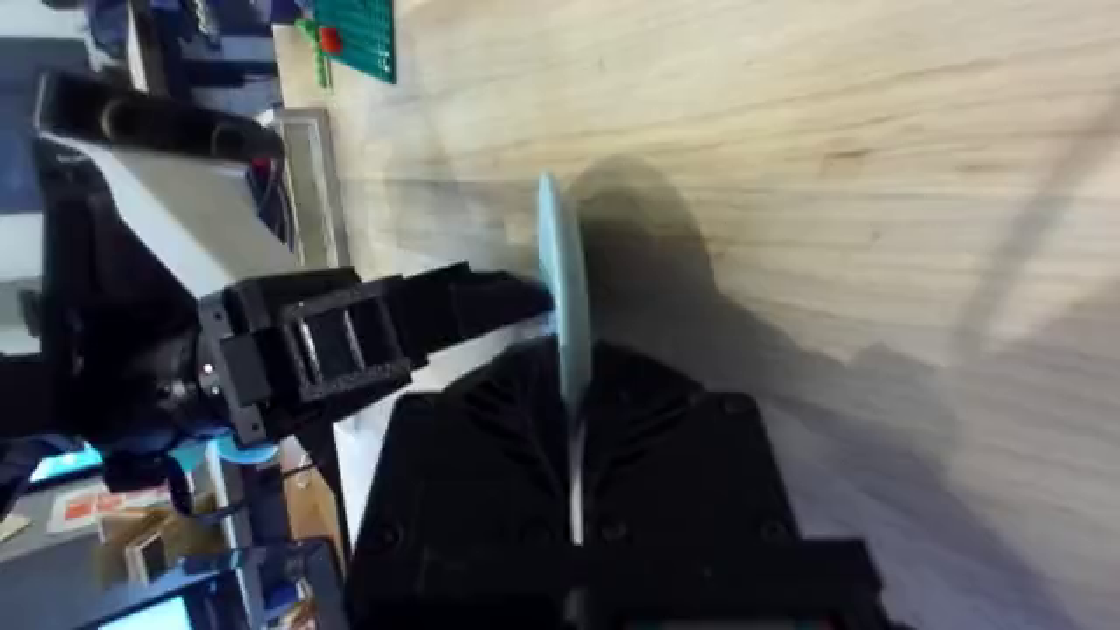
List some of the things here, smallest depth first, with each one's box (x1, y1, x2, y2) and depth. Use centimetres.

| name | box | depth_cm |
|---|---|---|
| red ball | [318, 26, 341, 54] | 44.8 |
| green plastic toy | [294, 18, 331, 89] | 49.9 |

